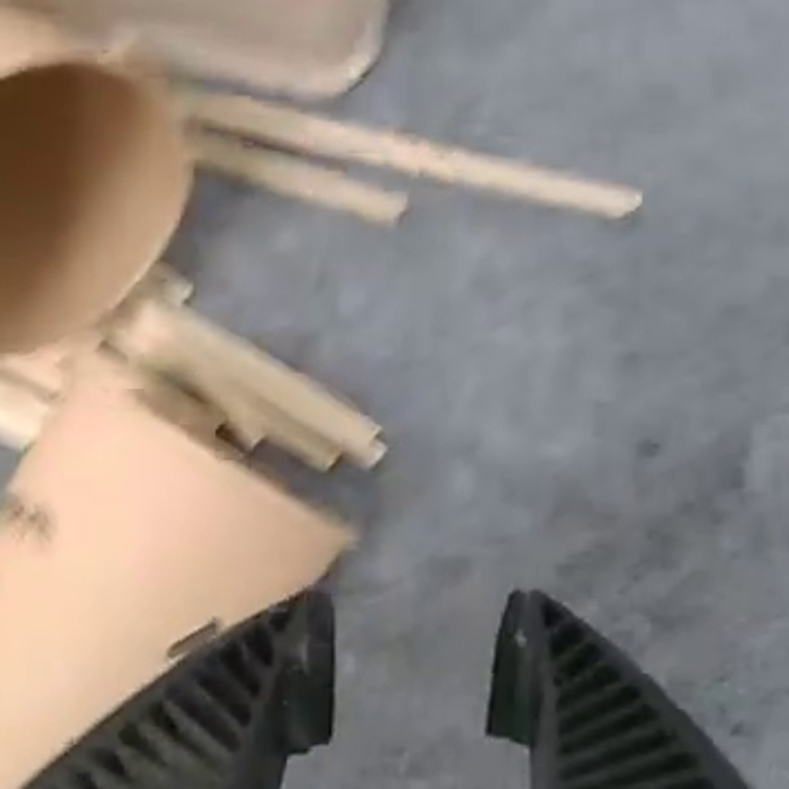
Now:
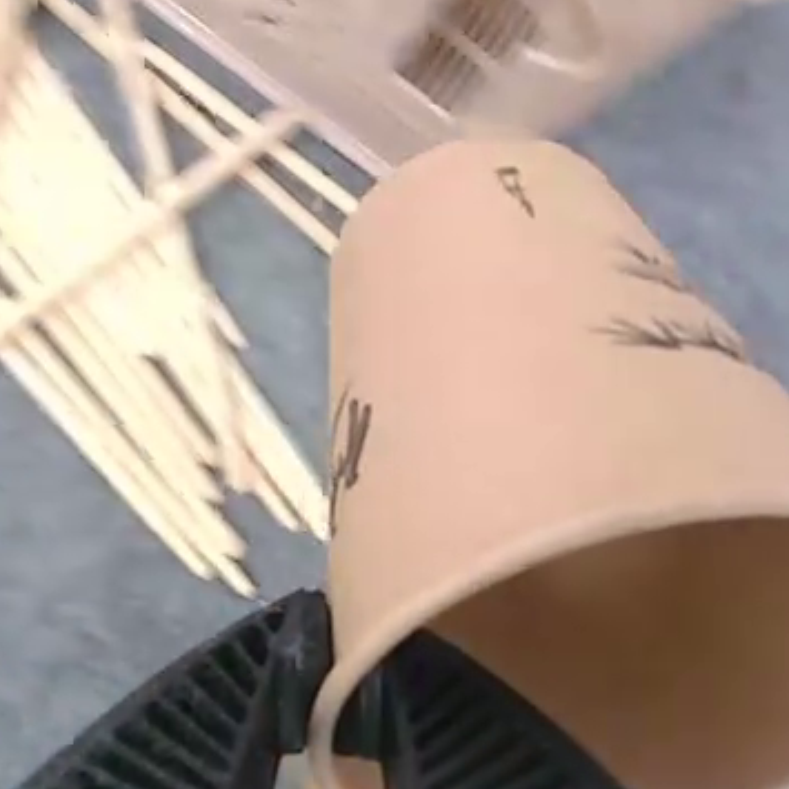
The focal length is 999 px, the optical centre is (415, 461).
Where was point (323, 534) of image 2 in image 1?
[361, 454]
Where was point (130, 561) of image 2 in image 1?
hidden
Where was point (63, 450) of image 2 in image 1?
hidden
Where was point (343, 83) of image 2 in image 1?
out of view
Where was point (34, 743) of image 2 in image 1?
out of view
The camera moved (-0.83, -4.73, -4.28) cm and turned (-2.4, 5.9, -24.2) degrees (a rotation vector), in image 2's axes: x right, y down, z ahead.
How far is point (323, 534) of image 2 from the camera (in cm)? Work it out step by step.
In image 1: (361, 454)
Lens distortion: small
Without the rotation = (361, 454) rotated by (2.4, -5.9, 24.2) degrees = (276, 370)
Disparity in y = 370 - 534 = -164 px
Pixels from centre = 370 - 461 = -91 px
Depth = (focal length * move down - pixels from centre * move ahead) / disparity = (999 * (-4.73) - (-91) * (-4.28)) / (-164) = (-4725.27 - 389.48) / (-164) = -5114.75 / (-164) = 31.2 cm
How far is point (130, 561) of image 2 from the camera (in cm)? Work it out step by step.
In image 1: hidden, so can't triangulate
Depth: about 29.5 cm
